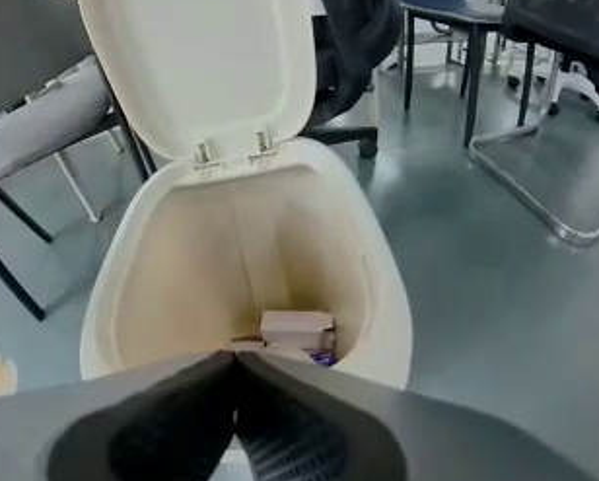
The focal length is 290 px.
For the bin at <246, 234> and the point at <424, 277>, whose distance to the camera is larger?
the point at <424, 277>
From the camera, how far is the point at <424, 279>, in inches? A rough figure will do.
25 in
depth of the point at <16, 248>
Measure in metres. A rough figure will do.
0.80 m
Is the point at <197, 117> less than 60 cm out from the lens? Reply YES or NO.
YES
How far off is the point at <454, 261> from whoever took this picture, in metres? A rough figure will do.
0.67 m
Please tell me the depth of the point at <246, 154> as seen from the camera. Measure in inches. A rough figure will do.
12 in
